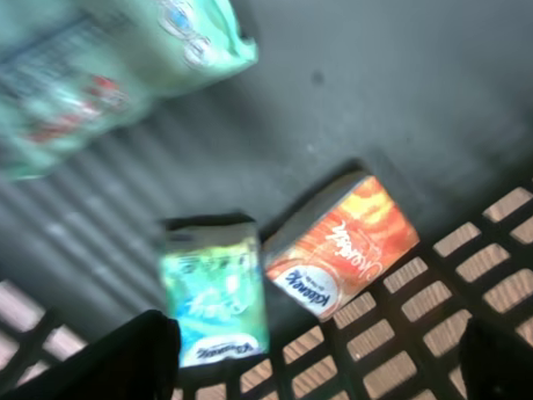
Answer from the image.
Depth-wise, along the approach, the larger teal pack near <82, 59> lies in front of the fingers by 8.2 centimetres.
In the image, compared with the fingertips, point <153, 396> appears lower.
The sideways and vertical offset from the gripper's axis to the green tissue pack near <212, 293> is 5.2 centimetres to the left and 5.6 centimetres down.
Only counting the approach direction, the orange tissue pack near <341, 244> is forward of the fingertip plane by 9.9 centimetres.
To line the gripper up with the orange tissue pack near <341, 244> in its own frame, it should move 1.5 centimetres to the right and 3.7 centimetres down.
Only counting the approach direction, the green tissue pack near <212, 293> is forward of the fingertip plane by 8.0 centimetres.
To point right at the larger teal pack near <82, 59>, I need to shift 8.9 centimetres to the left and 5.7 centimetres up.
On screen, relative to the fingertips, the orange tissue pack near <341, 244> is higher.
